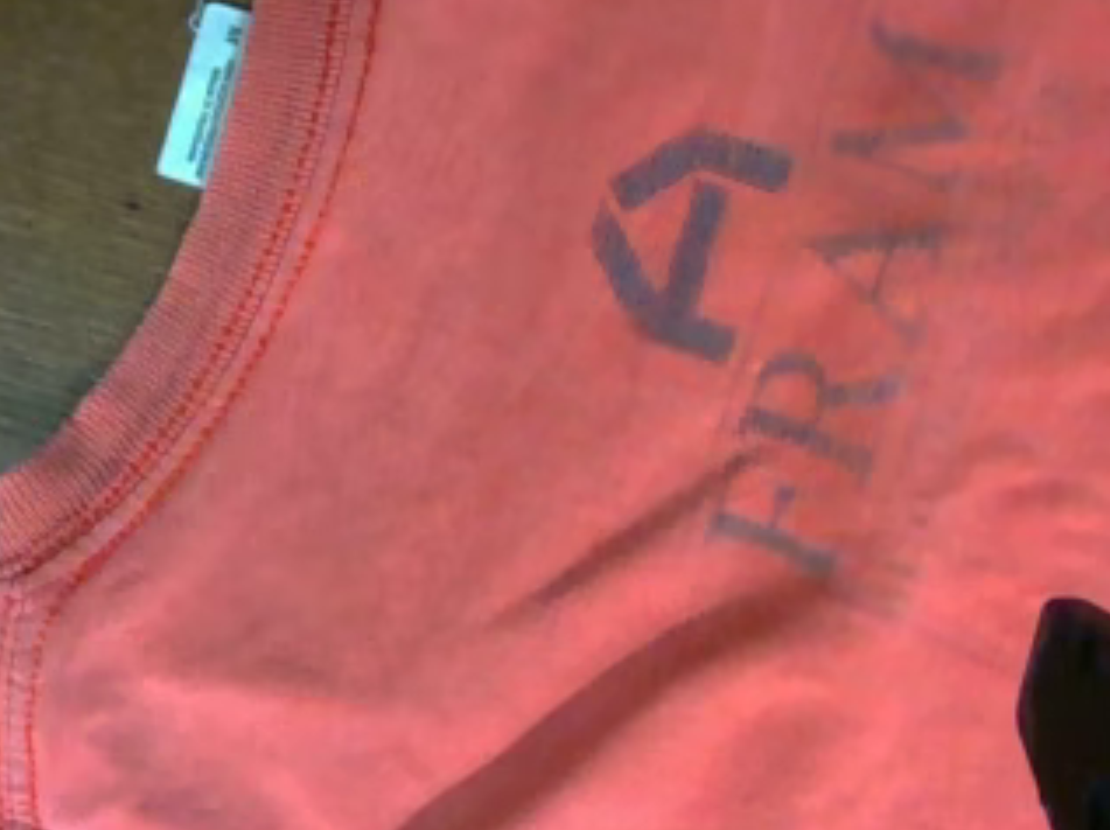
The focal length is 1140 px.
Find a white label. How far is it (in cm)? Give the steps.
Position in the image: (218, 47)
Edges: (180, 179), (231, 8)
Apparent span = √((231 − 180)² + (179 − 8)²) = 178 px
Physical span ≈ 3.2 cm
Depth = focal length × physical span ÷ apparent span = 1140 × 3.2 ÷ 178 = 20.5 cm
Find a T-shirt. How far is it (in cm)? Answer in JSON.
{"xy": [894, 229], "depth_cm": 19.3}
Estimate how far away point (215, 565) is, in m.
0.203
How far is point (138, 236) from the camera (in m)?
0.205
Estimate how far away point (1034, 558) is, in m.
0.192
